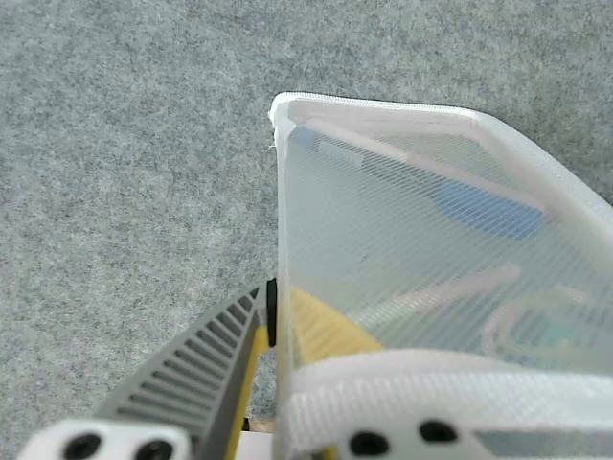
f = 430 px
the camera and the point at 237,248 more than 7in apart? Yes
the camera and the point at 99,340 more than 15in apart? No
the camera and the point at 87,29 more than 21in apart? No
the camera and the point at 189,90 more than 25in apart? No
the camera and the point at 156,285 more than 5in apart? Yes
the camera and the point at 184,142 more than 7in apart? Yes
